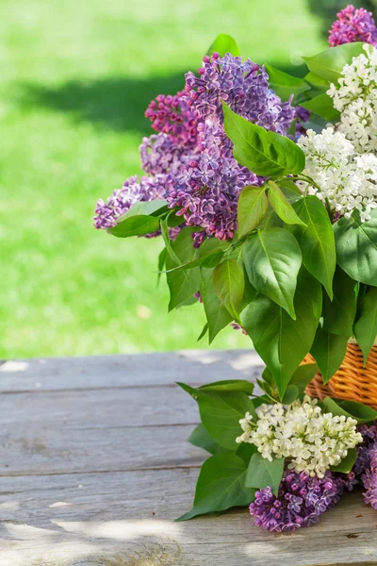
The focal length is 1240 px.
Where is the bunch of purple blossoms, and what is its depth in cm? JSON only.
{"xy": [202, 146], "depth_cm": 100.8}
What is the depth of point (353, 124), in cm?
103.5
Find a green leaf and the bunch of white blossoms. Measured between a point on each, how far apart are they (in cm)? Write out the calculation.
Green leaf: pixel (284, 329), depth ≈ 98.0 cm
Bunch of white blossoms: pixel (301, 435), depth ≈ 103.5 cm
Offset across the image ≈ 9.2 cm
Depth offset = 103.5 − 98.0 = 5.5 cm
Straight-line distance = √(offset across the image² + depth offset²) = √(9.2² + 5.5²) = 10.7 cm
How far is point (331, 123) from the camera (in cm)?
111.9
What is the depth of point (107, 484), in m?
1.13
